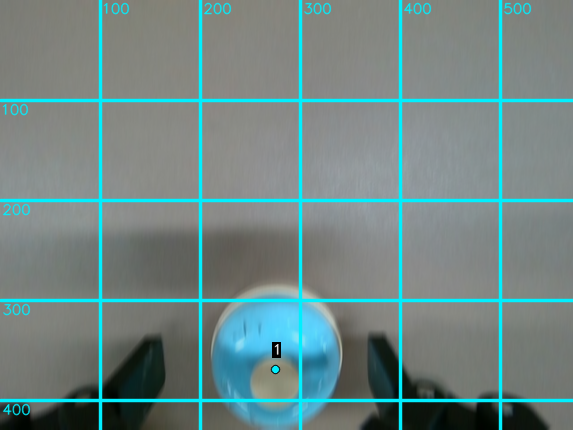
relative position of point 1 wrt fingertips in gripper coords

1 centimeter right, 0 centimeters down and 2 centimeters back

